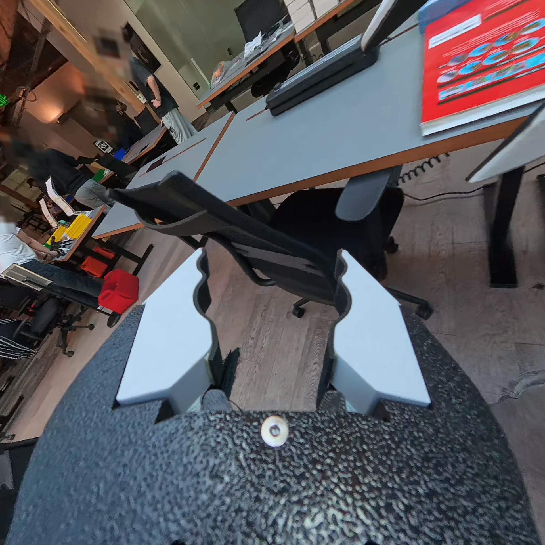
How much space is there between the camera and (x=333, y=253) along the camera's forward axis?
0.74 metres

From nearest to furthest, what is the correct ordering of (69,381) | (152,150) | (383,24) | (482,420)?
1. (482,420)
2. (383,24)
3. (69,381)
4. (152,150)

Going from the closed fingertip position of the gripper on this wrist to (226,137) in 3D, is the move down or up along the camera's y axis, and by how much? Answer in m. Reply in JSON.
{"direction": "up", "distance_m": 0.685}

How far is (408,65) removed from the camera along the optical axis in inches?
24.35

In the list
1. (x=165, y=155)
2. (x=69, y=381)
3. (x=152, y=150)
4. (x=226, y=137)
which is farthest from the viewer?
(x=152, y=150)

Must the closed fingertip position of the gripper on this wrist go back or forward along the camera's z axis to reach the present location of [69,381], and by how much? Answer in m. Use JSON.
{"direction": "forward", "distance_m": 2.427}

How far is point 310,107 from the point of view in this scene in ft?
2.68

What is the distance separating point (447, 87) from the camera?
0.48 metres

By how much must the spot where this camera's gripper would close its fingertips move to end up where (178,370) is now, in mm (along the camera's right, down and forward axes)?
(-27, 43, -86)

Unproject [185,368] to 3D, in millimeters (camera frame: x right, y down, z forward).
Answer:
(-25, 28, 66)

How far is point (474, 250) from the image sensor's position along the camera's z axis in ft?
3.43

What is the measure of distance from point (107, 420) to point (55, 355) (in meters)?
4.53

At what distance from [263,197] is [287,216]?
278mm

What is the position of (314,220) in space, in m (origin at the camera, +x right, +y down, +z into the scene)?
(0.164, -0.199, 0.885)

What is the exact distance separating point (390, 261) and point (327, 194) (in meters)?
0.57

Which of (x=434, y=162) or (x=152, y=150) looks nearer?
(x=434, y=162)

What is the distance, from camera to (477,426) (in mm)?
54

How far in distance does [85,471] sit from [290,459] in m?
0.04

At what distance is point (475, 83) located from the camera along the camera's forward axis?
44.2 centimetres

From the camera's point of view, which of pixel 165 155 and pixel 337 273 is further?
pixel 165 155

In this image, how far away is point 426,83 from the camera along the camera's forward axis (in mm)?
518

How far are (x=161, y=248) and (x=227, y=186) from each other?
2.55 metres

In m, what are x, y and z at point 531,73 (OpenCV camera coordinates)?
(0.438, -0.336, 0.387)

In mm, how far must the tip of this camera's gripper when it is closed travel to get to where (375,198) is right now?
433

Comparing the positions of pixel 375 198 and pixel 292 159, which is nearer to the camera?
pixel 375 198

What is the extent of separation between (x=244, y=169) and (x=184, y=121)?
3231 millimetres

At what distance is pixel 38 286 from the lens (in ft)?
7.37
